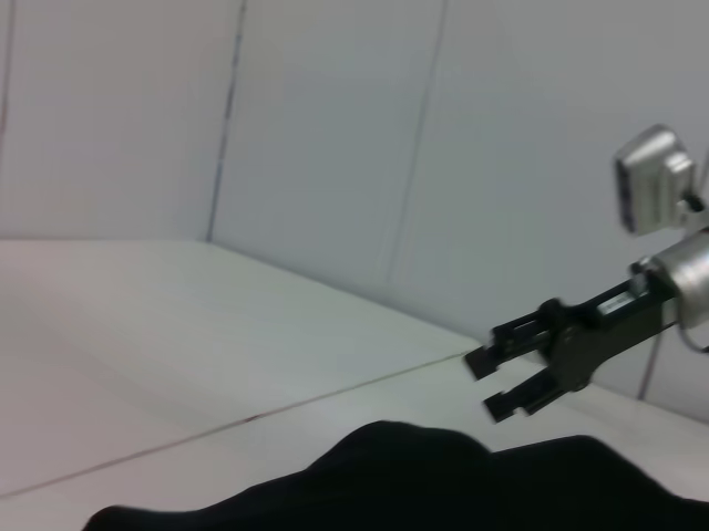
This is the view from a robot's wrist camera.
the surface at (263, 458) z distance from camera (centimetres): 48.6
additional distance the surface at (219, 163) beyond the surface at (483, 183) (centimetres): 25.5
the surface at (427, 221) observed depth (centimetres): 98.0
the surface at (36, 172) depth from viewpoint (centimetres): 94.5
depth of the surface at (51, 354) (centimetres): 58.8
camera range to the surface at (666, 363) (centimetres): 81.1
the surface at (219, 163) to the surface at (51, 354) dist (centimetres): 65.0
